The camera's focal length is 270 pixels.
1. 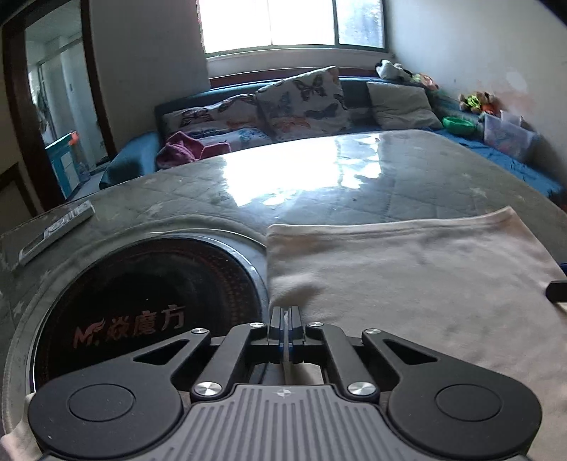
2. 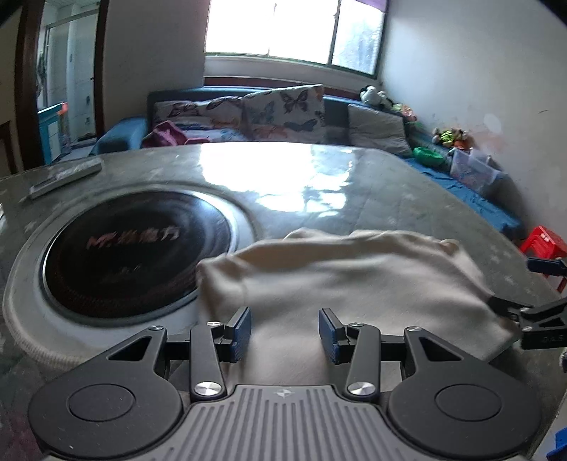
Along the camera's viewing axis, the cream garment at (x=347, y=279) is 21 centimetres out.
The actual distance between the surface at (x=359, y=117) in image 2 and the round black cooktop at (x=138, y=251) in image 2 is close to 217 centimetres.
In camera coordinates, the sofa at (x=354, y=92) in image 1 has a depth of 169 centimetres.
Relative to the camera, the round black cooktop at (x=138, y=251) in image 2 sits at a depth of 24 centimetres.
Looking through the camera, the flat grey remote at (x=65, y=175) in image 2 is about 34 centimetres away.
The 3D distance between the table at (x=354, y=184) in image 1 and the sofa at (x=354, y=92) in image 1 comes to 183 centimetres.
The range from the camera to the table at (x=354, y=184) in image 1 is 31 centimetres.
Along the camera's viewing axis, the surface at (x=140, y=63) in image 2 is 129 centimetres out.
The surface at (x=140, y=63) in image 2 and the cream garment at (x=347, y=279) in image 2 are 204 centimetres apart.
